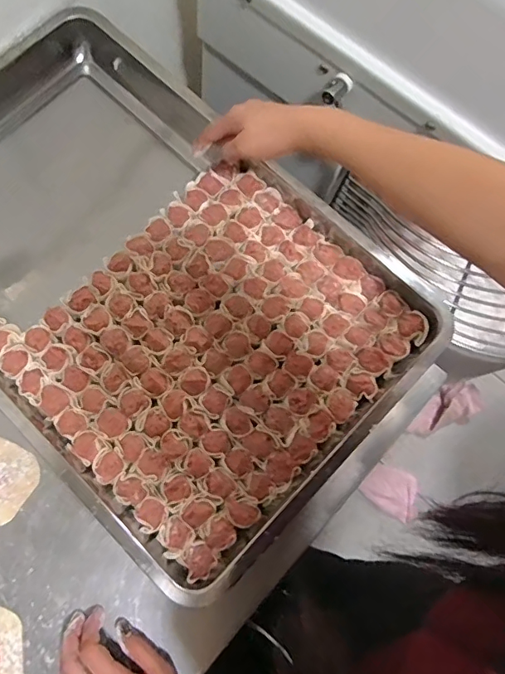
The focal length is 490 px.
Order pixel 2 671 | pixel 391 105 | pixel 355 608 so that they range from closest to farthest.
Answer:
pixel 2 671 < pixel 391 105 < pixel 355 608

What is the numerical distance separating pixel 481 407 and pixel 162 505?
1.10m

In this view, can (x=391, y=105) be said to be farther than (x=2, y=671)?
Yes

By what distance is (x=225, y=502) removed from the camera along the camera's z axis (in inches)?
18.34

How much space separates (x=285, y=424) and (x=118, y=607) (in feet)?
0.79

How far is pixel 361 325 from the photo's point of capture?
53.0 centimetres

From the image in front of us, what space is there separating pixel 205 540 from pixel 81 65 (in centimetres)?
59.0

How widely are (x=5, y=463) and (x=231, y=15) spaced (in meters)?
0.61

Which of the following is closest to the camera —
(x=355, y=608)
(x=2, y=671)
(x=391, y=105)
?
(x=2, y=671)

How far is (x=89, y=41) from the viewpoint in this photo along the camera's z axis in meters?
0.59

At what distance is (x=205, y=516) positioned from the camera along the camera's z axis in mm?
456

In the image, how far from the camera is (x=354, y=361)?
0.52 meters

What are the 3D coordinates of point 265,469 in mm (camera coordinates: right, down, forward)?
(10, 129, 478)

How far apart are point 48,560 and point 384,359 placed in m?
0.39

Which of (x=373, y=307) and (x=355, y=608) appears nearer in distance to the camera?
(x=373, y=307)

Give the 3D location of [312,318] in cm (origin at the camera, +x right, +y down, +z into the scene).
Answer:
(6.0, -1.9, 52.6)

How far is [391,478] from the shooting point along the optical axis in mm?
1307

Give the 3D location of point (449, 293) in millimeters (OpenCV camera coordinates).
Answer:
(267, -59, 715)

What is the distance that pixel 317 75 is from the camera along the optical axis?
617 mm

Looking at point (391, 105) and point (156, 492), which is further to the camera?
point (391, 105)

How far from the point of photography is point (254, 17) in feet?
2.01

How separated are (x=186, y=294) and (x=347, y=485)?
0.26 meters

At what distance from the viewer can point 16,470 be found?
476 millimetres
